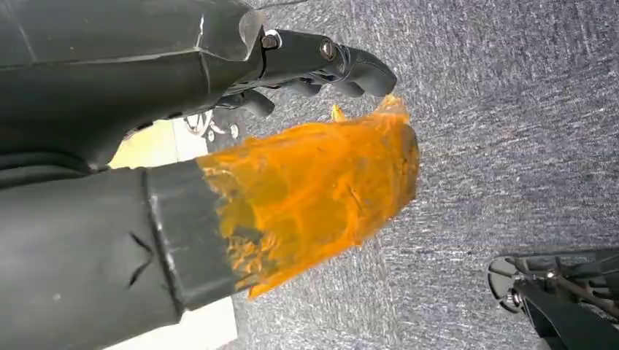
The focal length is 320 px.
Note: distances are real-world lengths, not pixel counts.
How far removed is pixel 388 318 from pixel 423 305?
0.100 metres

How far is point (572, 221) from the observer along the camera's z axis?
0.459 metres

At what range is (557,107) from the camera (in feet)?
1.515

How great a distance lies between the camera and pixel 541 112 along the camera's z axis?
18.80 inches

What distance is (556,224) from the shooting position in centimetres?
47.4

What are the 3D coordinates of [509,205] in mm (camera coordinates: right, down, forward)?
(332, 47, 521)

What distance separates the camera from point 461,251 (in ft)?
1.927

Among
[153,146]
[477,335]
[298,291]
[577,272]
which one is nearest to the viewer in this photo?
[577,272]

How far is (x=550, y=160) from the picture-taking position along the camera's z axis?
47.3cm

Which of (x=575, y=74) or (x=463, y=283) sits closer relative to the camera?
(x=575, y=74)

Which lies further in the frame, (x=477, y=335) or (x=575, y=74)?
(x=477, y=335)

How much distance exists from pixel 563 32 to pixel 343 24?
1.432 ft

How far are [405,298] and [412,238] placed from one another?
0.448 ft

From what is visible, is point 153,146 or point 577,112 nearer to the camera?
point 577,112

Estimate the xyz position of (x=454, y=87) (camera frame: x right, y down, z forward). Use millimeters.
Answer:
(265, -164, 573)

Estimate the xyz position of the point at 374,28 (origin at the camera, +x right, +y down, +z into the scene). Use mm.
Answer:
(144, -325, 687)

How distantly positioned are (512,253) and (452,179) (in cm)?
15.6

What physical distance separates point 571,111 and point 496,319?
1.196ft

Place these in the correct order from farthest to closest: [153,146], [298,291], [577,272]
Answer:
[153,146], [298,291], [577,272]

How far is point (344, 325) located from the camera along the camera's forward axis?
817mm

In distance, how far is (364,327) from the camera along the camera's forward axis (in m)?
0.771

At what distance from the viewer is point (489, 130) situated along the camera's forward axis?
535mm
